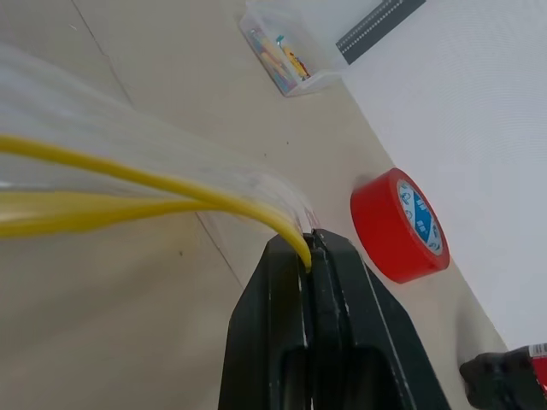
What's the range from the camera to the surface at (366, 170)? 43.7 cm.
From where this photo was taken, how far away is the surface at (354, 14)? Approximately 65.7 cm.
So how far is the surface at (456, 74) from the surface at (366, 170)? That's roughly 31.8 cm.
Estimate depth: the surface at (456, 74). I'd say 59.0 cm.
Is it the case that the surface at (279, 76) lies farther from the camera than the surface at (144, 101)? yes
